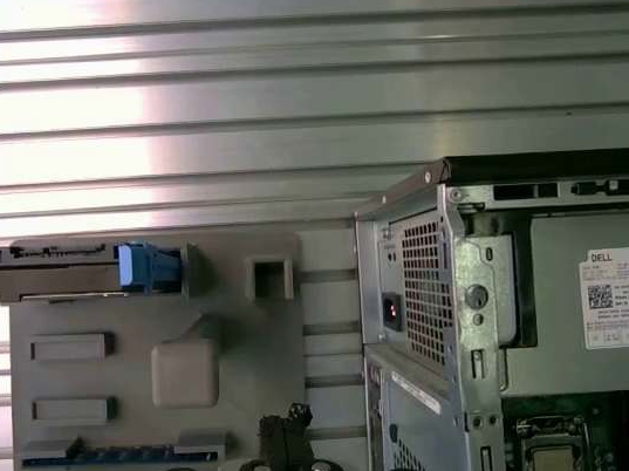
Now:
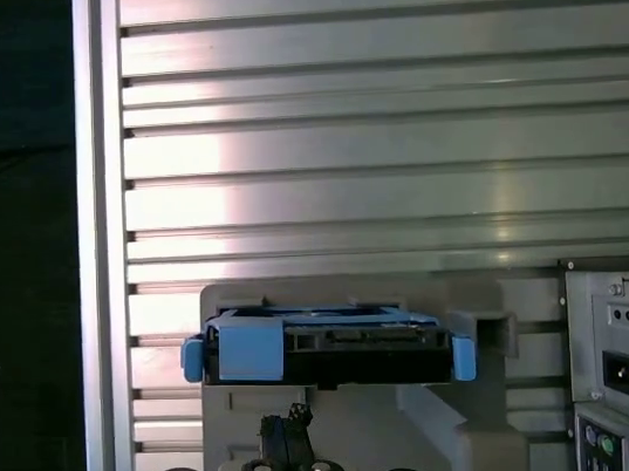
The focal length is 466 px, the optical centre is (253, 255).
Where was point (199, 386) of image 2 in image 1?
[10, 340]
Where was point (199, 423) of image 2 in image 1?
[8, 377]
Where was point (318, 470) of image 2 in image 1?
on the gripper
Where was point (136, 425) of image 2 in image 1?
out of view
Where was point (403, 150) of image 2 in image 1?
[207, 108]
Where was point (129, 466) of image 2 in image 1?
out of view
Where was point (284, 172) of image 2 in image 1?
[92, 130]
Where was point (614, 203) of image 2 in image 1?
[404, 157]
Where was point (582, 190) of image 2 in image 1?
[375, 145]
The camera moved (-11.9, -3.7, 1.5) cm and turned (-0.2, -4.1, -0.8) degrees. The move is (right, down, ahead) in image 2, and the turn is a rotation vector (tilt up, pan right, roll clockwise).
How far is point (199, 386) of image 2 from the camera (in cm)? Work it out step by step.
In image 1: (10, 340)
Lens distortion: small
Without the rotation = (10, 340) rotated by (0.2, 4.1, 0.8) degrees = (50, 332)
Shift in x = 50 - 199 = -149 px
Pixels from centre = 50 - 253 = -203 px
Depth = (focal length * move right - pixels from centre * move ahead) / shift = (466 * (-11.9) - (-203) * 1.5) / (-149) = (-5545.4 - (-304.5)) / (-149) = -5240.9 / (-149) = 35.2 cm
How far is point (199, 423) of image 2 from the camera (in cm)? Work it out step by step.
In image 1: (8, 377)
Lens distortion: small
Without the rotation = (8, 377) rotated by (0.2, 4.1, 0.8) degrees = (48, 368)
Shift in x = 48 - 199 = -151 px
Pixels from centre = 48 - 253 = -205 px
Depth = (focal length * move right - pixels from centre * move ahead) / shift = (466 * (-11.9) - (-205) * 1.5) / (-151) = (-5545.4 - (-307.5)) / (-151) = -5237.9 / (-151) = 34.7 cm
